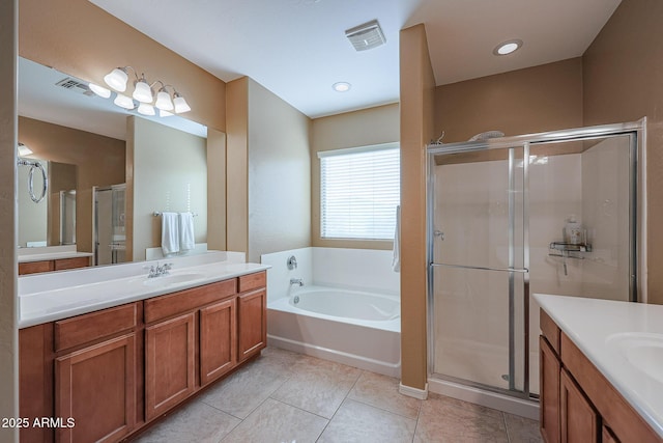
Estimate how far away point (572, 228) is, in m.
2.051
